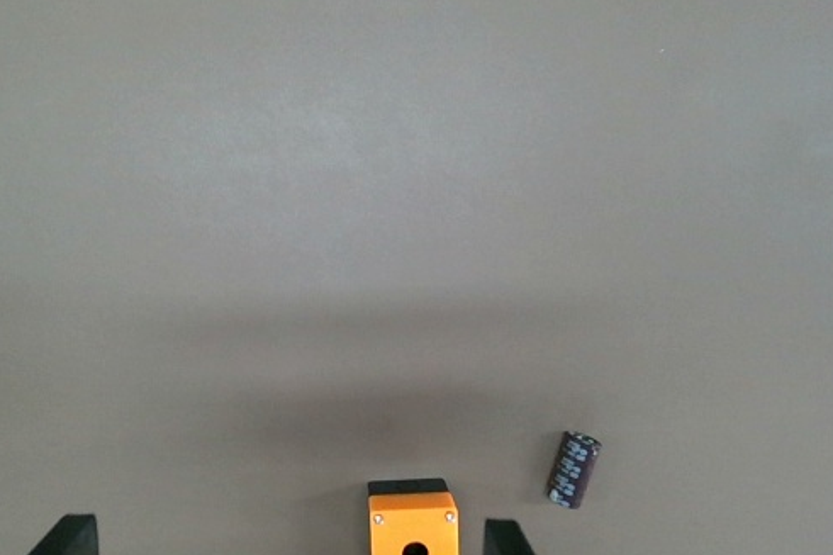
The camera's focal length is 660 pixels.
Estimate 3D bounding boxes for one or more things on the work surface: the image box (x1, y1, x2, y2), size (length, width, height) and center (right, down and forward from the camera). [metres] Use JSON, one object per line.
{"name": "black cylindrical capacitor", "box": [546, 431, 602, 509], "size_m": [0.064, 0.028, 0.029], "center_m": [0.136, 0.169, 0.598]}

